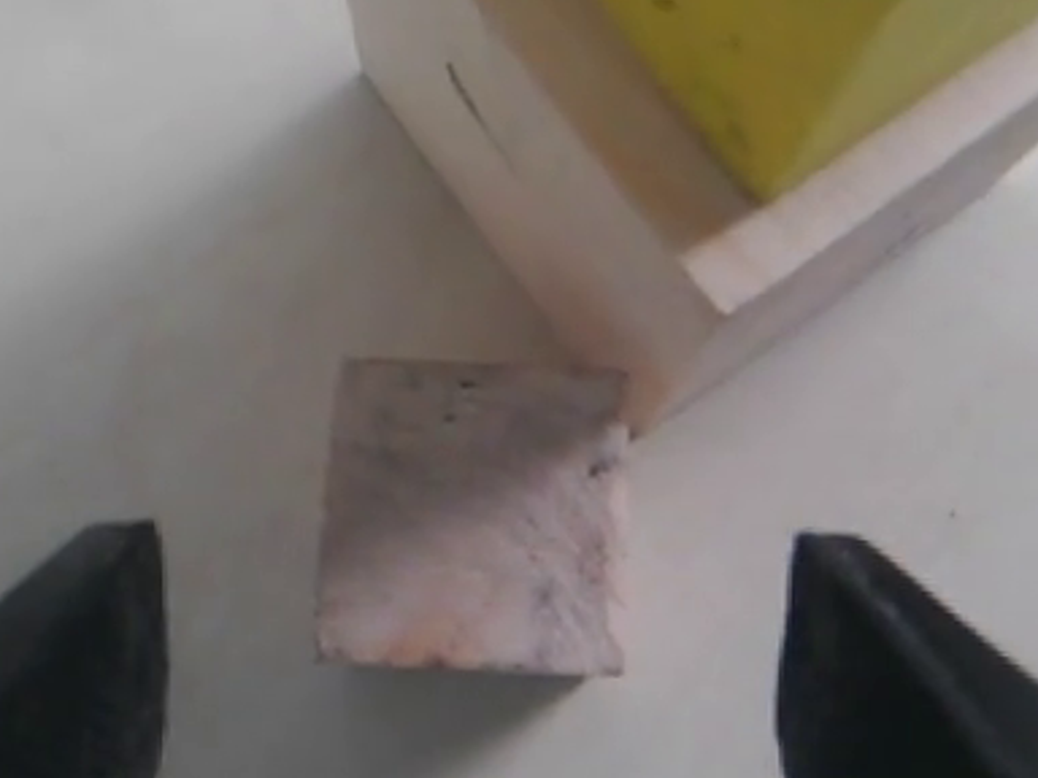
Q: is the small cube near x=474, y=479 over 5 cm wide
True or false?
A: False
